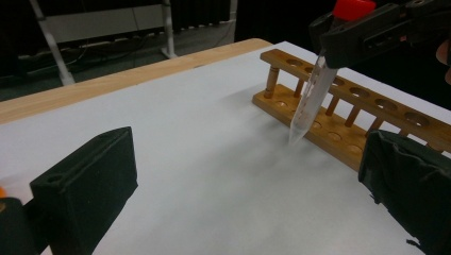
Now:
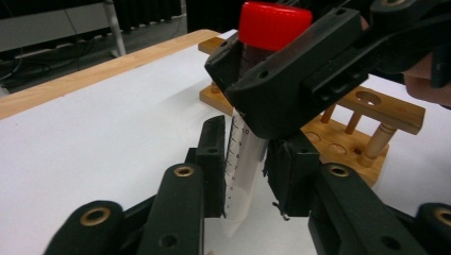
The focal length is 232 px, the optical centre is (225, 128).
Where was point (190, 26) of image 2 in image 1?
[238, 32]
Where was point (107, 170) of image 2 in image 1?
[173, 150]
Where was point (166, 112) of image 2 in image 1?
[222, 109]
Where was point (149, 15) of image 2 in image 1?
[199, 18]
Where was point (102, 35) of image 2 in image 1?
[155, 33]
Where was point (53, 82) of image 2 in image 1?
[127, 72]
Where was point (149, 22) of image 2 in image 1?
[198, 25]
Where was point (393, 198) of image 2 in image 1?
hidden
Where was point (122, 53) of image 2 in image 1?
[171, 52]
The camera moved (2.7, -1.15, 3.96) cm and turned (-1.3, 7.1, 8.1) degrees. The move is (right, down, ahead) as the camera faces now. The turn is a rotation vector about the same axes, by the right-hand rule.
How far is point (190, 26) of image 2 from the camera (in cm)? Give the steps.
Same point in image 1: (238, 32)
Lens distortion: small
Corrected for the turn = (238, 32) rotated by (1.3, -7.1, -8.1) degrees = (195, 27)
Parallax in x = 195 − 190 = 5 px, too small to triangulate
Depth ≈ 143.5 cm
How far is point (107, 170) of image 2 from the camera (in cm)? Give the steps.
Same point in image 1: (173, 150)
Lens distortion: small
Corrected for the turn = (173, 150) rotated by (1.3, -7.1, -8.1) degrees = (145, 155)
Parallax in x = 145 − 107 = 38 px
Pixels from centre = 145 − 225 = -80 px
Depth = (focal length × move right − pixels from centre × move ahead) ÷ parallax = (232 × 2.7 − (-80) × 3.96) ÷ 38 = (626.4 − (-316.8)) ÷ 38 = 943.2 ÷ 38 = 24.8 cm
